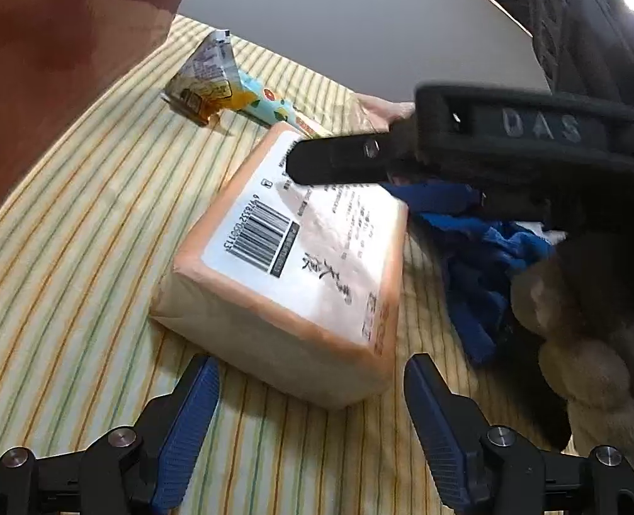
Query: how far away is the white label located at (294,258) from the spot at pixel (131,62)
Report lengths in cm. Use a full sentence. Don't guess: give "null" if it isn't shown.
Result: A string stretched from the spot at pixel (131,62) to the white label located at (294,258) would measure 18.5 centimeters.
Query: How far off is the striped tablecloth located at (68,283) from whoever took this picture (cm)? Use a full sentence. Don't guess: give "null" if it isn't shown.
Result: Along the camera's viewing axis, the striped tablecloth located at (68,283) is 12.5 centimeters out.
